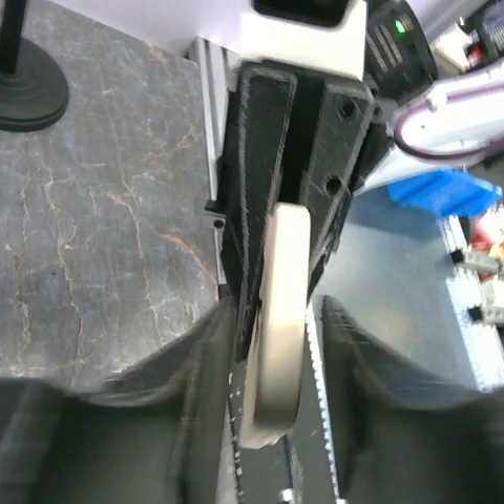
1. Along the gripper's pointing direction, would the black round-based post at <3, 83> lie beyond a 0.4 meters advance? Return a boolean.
False
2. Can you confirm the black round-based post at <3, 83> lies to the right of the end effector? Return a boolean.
False
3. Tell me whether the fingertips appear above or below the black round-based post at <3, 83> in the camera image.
Below
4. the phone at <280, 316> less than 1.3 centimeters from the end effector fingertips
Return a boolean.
False
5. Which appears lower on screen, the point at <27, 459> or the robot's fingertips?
The point at <27, 459>
